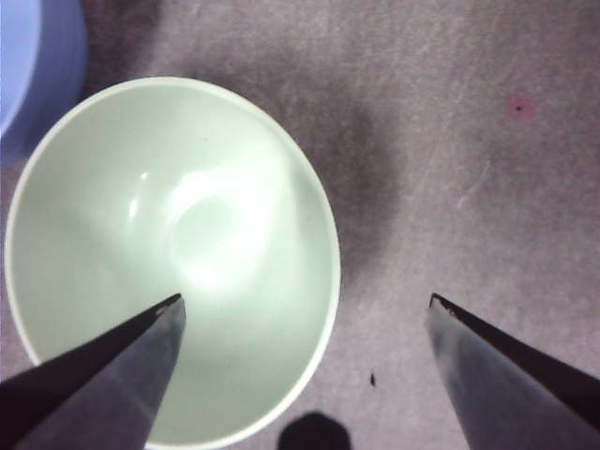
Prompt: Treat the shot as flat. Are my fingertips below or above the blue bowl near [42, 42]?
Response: Below.

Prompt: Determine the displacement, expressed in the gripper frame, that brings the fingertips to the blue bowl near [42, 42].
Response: Left 10.4 cm, up 7.9 cm and forward 6.6 cm.

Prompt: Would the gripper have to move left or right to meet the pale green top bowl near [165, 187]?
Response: Left.

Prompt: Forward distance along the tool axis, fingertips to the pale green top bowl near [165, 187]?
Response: About 8.2 cm.

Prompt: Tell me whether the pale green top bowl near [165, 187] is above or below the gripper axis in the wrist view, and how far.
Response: Up 1.4 cm.

